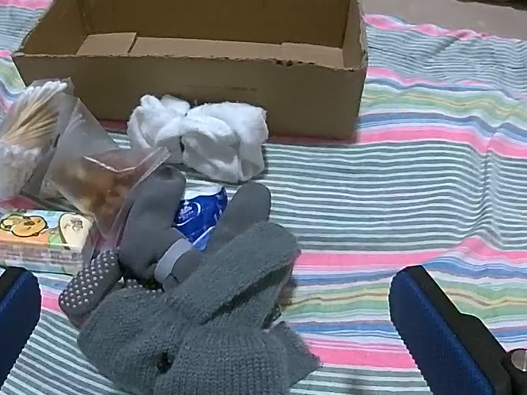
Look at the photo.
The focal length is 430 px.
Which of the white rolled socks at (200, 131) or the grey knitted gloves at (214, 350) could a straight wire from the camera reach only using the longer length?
The white rolled socks
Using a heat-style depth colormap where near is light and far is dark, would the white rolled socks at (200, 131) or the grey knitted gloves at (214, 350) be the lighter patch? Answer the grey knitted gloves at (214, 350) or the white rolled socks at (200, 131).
The grey knitted gloves
